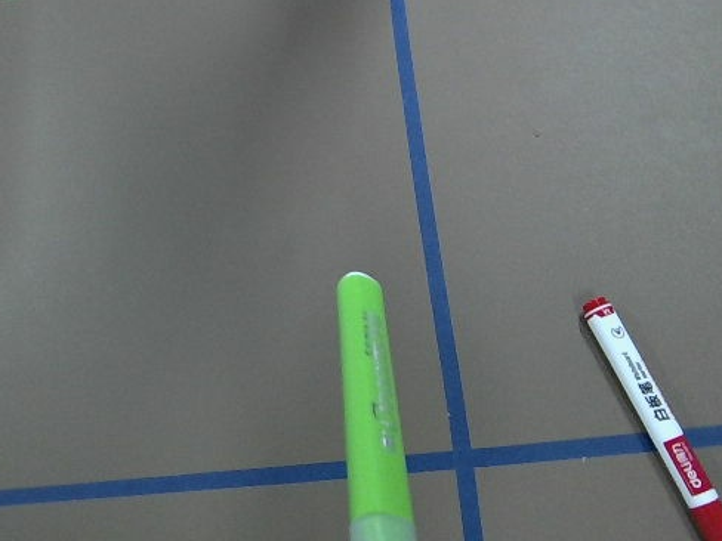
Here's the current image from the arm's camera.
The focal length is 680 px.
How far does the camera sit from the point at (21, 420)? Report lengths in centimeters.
44.8
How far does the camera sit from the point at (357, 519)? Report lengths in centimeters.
16.0
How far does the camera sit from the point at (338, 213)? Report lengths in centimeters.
44.3
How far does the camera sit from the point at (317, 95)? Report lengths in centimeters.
47.4
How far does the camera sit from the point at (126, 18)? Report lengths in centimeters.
53.5
